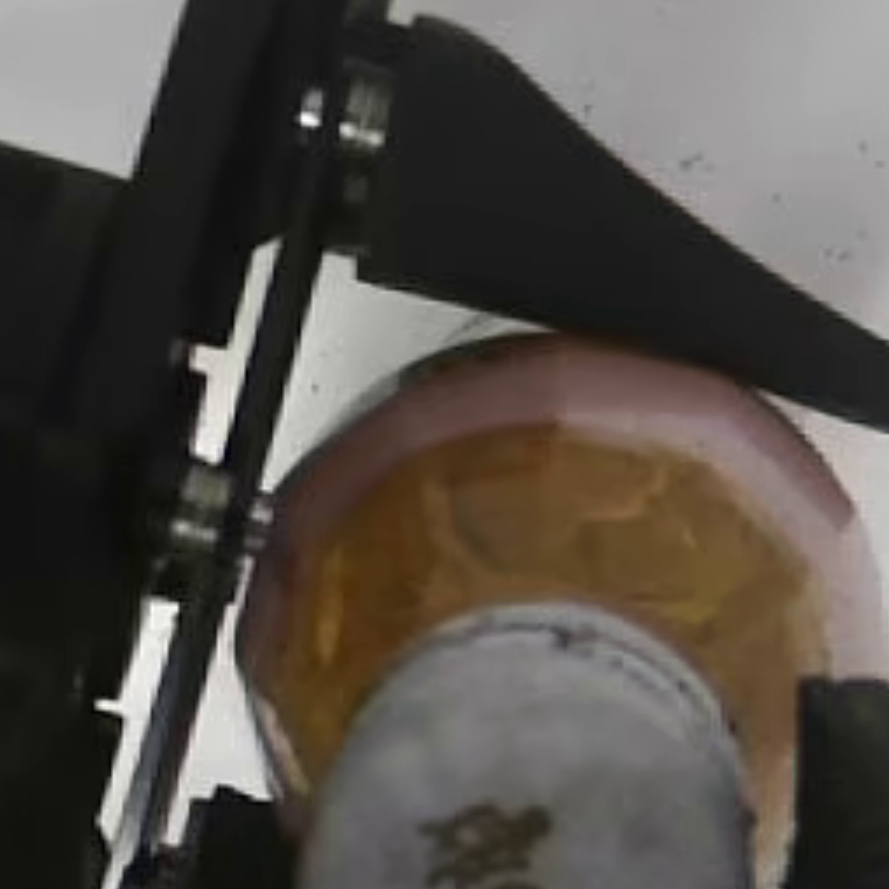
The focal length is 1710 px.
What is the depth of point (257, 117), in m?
0.16
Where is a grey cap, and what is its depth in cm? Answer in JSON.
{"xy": [530, 841], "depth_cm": 11.4}
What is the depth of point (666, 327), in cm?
17.2
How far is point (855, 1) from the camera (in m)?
0.31
